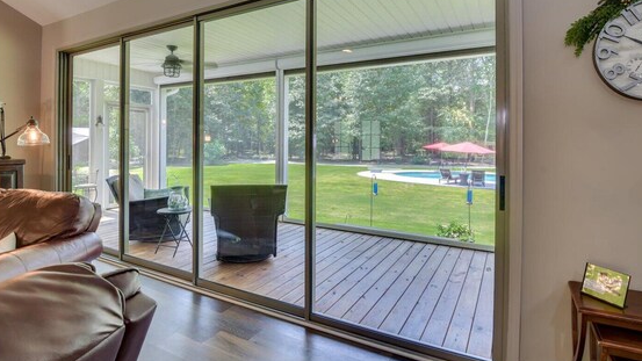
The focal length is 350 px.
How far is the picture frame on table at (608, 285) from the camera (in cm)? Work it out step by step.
Endpoints: (582, 278), (627, 292)
Actual size ≈ 21.1 cm
Size in the image = sqrt((627 - 582)^2 + (292 - 278)^2) = 47 px
Depth = focal length * actual size / size in the image = 350 * 21.1 / 47 = 157.1 cm
